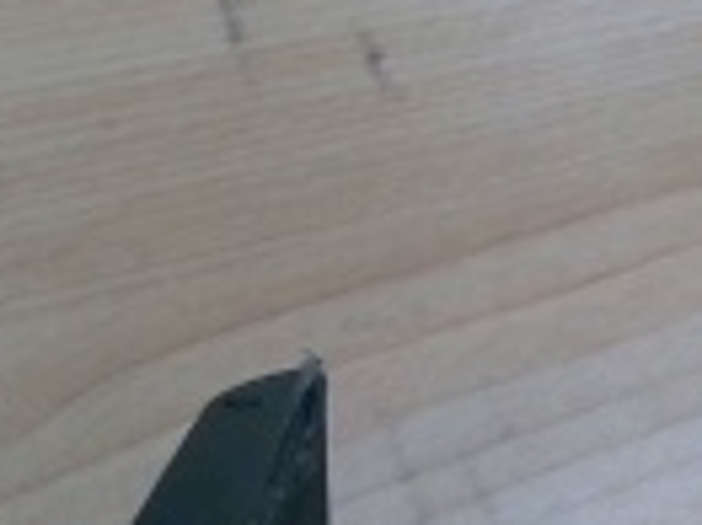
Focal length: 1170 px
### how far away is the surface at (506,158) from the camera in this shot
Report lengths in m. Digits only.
0.191

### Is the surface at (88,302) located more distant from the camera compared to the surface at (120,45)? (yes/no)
No.

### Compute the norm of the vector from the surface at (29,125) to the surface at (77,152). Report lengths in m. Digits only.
0.009

